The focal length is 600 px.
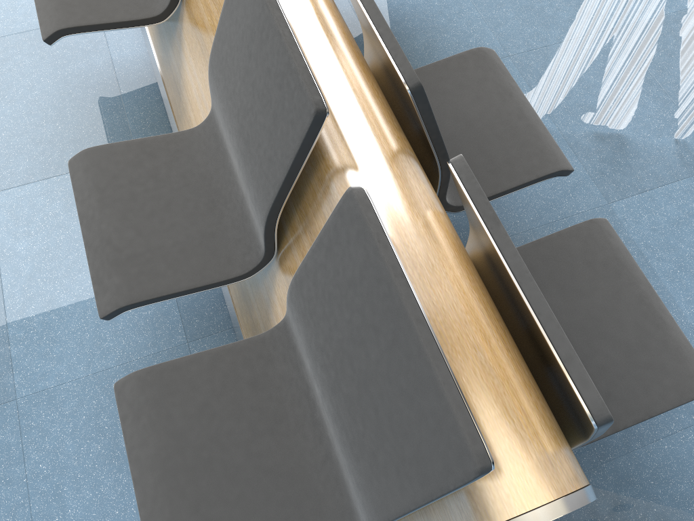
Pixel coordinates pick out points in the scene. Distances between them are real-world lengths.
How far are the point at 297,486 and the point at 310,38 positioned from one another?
0.95m

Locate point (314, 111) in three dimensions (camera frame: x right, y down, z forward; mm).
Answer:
(-59, -266, 1073)

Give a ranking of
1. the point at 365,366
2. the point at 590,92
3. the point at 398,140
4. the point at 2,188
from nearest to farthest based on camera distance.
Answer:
the point at 365,366 → the point at 398,140 → the point at 2,188 → the point at 590,92

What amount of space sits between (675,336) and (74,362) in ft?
5.29

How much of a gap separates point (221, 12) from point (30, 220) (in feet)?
3.42

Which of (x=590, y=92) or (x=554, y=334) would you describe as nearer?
(x=554, y=334)

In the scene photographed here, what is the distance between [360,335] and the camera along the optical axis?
1013 millimetres

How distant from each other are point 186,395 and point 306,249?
0.41 m

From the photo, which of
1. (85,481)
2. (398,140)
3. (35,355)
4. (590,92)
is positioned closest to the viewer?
(398,140)

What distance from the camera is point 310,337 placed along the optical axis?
46.3 inches

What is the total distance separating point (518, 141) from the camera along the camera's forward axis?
1.67 m

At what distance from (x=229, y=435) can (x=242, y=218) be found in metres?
0.54

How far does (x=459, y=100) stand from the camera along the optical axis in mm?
1751

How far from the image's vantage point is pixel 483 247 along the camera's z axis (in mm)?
1242

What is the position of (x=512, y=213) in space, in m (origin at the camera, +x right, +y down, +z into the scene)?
(0.56, -0.16, 2.05)

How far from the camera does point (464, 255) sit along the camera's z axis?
1098mm

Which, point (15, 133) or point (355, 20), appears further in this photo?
point (355, 20)

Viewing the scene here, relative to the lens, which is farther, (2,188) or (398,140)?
(2,188)

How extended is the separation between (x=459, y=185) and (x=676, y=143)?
62.7 inches

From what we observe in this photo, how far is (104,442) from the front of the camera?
1654mm

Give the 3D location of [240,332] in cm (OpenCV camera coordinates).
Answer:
(-31, 21, 177)

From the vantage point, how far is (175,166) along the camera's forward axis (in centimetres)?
162

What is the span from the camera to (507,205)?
2.06 metres
